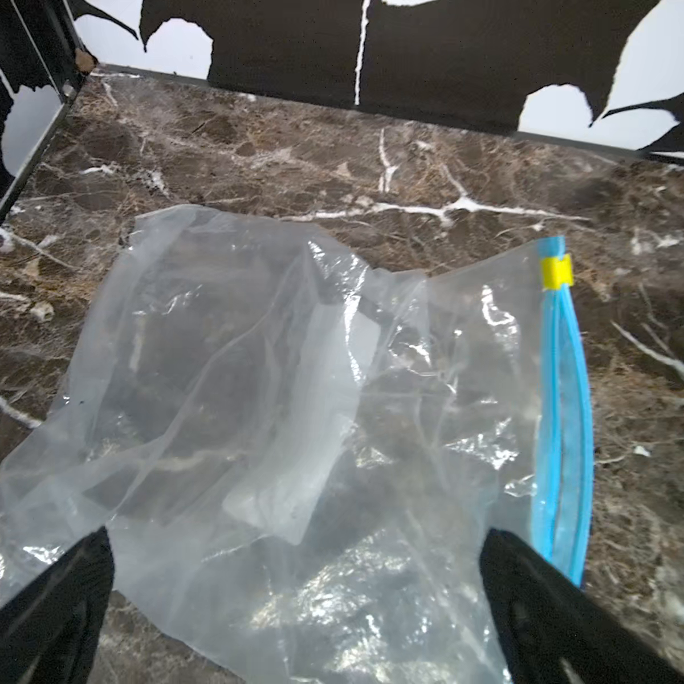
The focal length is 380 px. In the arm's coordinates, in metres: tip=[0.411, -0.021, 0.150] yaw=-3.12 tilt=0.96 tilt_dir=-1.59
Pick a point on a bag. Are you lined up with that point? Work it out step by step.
Bag: at (401, 447)
Going straight down, the gripper lands at: (279, 549)
Error right in the picture: about 0.074 m
Error up in the picture: about 0.051 m
Picture right, in the arm's axes = (cos(yaw), sin(yaw)) = (cos(-3.12), sin(-3.12)) = (-1.000, -0.022)
Picture up, in the arm's axes = (-sin(yaw), cos(yaw)) = (0.022, -1.000)
Move = error right * picture right + error up * picture up = 0.074 * (-1.000, -0.022) + 0.051 * (0.022, -1.000) = (-0.073, -0.053) m
New position = tip + move = (0.411, -0.021) + (-0.073, -0.053) = (0.338, -0.074) m
Distance to move = sqrt((-0.073)^2 + (-0.053)^2) = 0.090 m
Lined up (within 0.02 m)? 0.090 >= 0.02, so no
